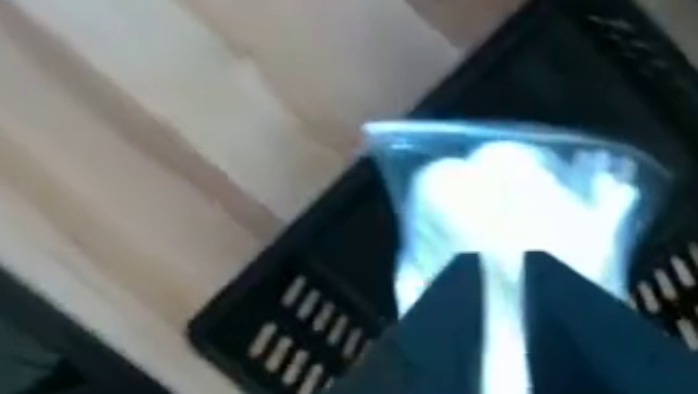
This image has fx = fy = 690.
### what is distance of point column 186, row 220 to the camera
Approximately 25.3 cm.

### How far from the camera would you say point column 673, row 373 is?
Approximately 6.3 cm.

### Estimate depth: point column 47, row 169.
Approximately 25.6 cm.

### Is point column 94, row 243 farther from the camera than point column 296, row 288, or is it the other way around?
Point column 94, row 243.

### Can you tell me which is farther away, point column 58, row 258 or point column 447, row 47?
Point column 58, row 258.

